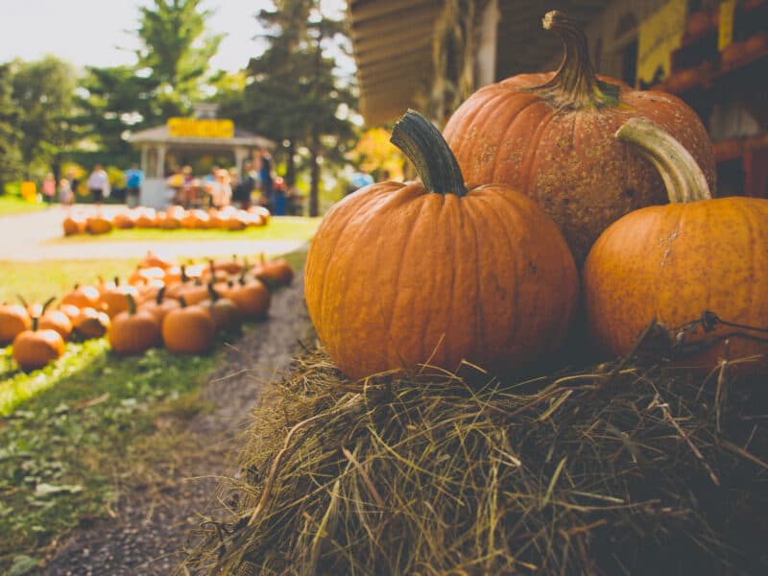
### For the pumpkin seen at (x=570, y=140), is its width over 0.4 m? (Y/N)
N

### Width of the large orange pumpkin seen at (x=437, y=271) please. Round it.
0.31 m

